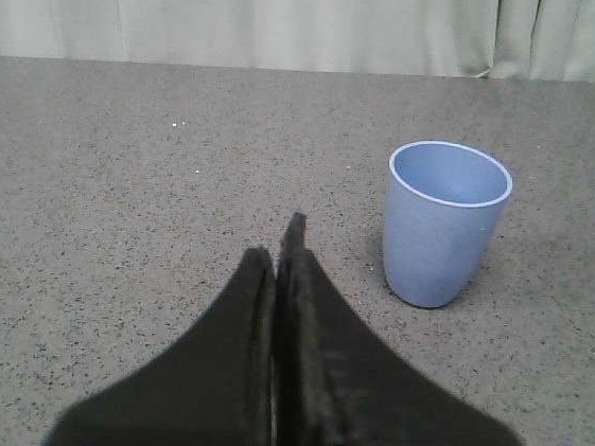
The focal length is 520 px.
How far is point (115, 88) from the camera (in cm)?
67.8
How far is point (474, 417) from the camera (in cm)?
6.2
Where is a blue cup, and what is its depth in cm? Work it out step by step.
Pixel: (449, 191)
Edge pixels: (398, 294), (463, 146)
Size in pixels = sqrt((463 - 398)^2 + (294 - 146)^2) = 162 px
Real size ≈ 11.8 cm
Distance = focal length * real size / size in pixels = 520 * 11.8 / 162 = 37.9 cm
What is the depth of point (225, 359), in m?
0.072
